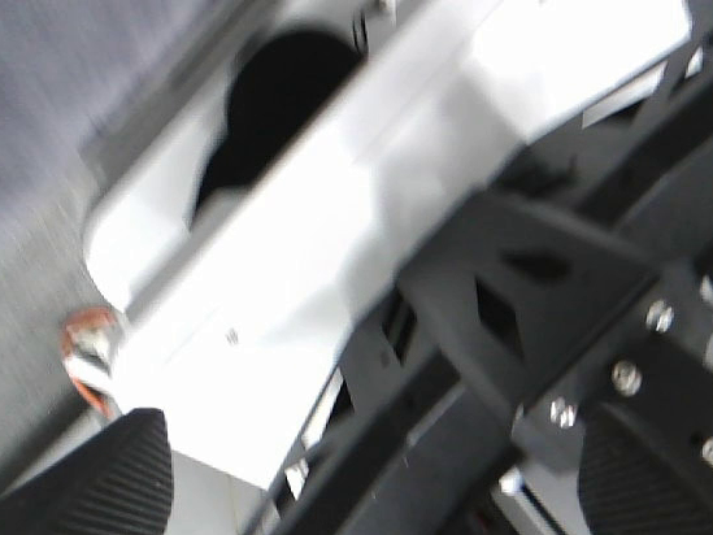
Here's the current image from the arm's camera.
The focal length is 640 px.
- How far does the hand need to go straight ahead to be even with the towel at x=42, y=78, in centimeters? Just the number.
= 6.5
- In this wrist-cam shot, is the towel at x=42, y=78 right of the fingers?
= nope
